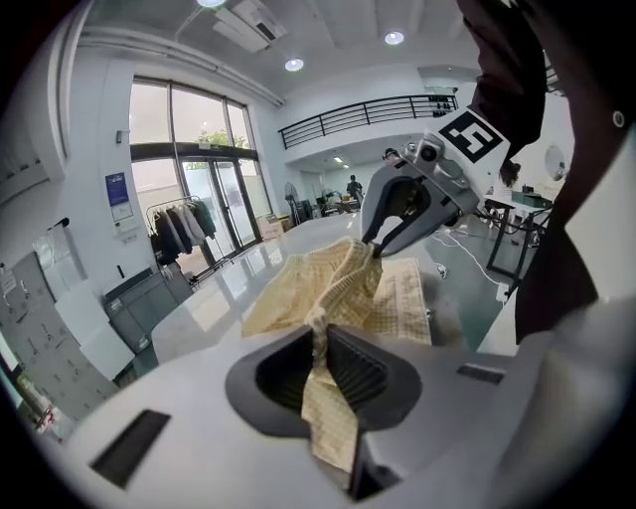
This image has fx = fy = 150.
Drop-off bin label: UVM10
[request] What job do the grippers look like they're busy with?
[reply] They seem to be handling or folding a piece of pale yellow checked fabric.
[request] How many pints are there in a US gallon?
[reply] Eight pints
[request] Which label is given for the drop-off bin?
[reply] The drop-off bin is labelled UVM10.
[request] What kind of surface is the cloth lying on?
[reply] A glossy white table
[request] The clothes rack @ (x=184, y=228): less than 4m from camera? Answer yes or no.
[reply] Yes.
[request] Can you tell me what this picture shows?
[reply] A wide fisheye view shows two grippers holding a pale yellow checked cloth over a white table in a bright, high-ceilinged room.
